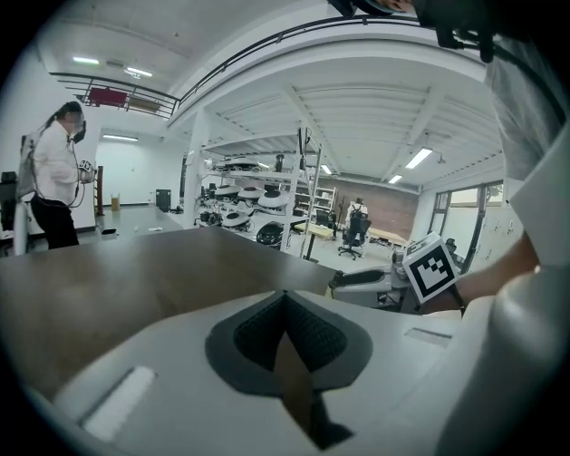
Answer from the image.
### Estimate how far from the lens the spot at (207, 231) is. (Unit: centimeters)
56 centimetres

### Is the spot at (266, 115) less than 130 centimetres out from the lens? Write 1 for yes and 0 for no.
0

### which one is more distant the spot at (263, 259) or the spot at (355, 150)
the spot at (355, 150)

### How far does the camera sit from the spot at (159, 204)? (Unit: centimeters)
383 centimetres

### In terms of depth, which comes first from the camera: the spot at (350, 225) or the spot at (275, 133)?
the spot at (275, 133)

